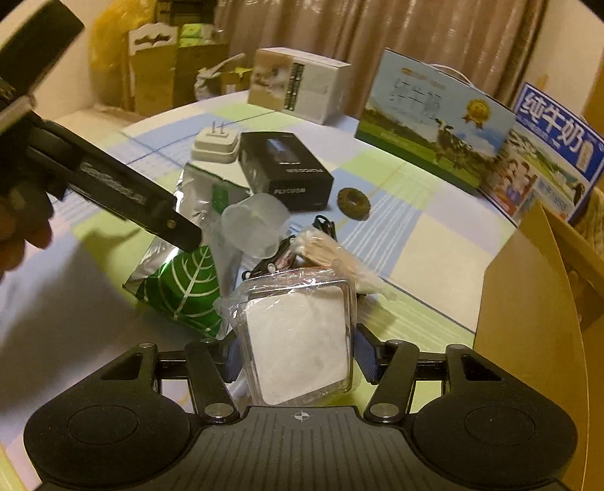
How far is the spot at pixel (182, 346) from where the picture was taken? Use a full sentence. The depth of the spot at pixel (182, 346) is 17.9 centimeters.
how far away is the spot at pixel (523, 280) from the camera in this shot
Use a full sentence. The camera is separated from the spot at pixel (523, 280) by 19.6 centimeters.
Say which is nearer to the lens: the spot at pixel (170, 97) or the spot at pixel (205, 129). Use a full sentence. Of the two, the spot at pixel (170, 97) and the spot at pixel (205, 129), the one nearest the camera is the spot at pixel (205, 129).
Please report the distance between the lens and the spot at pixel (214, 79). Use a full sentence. The range from the camera to the spot at pixel (214, 79) is 94.8 centimeters.
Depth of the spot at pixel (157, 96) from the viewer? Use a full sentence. The spot at pixel (157, 96) has a depth from the camera of 94.8 centimeters.
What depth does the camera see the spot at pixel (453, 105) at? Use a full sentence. The estimated depth of the spot at pixel (453, 105) from the camera is 39.8 centimeters.
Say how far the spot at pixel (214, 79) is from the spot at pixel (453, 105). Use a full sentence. Measured point to point, the spot at pixel (214, 79) and the spot at pixel (453, 105) are 95.9 centimeters apart.
